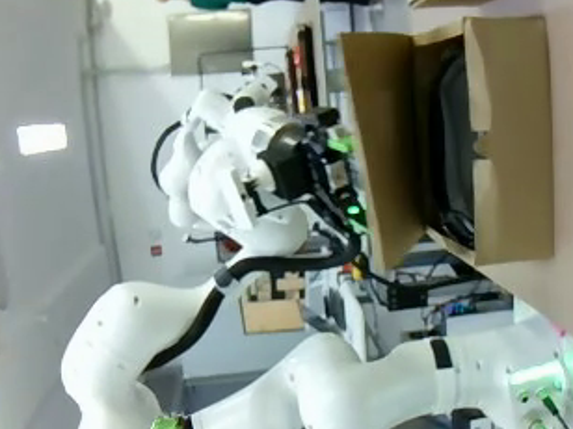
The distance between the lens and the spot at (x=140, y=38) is 5.60 metres.
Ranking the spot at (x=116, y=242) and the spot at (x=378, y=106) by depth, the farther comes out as the spot at (x=116, y=242).
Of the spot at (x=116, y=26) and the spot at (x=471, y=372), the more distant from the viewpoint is the spot at (x=116, y=26).
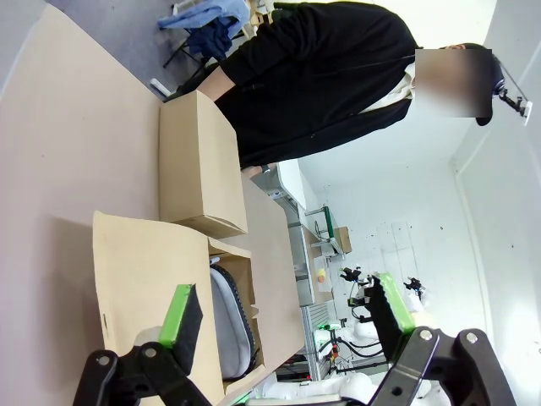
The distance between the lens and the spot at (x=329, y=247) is 2.46 metres.
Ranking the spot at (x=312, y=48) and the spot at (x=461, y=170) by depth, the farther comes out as the spot at (x=461, y=170).
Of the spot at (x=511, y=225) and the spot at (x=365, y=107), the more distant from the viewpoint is the spot at (x=511, y=225).
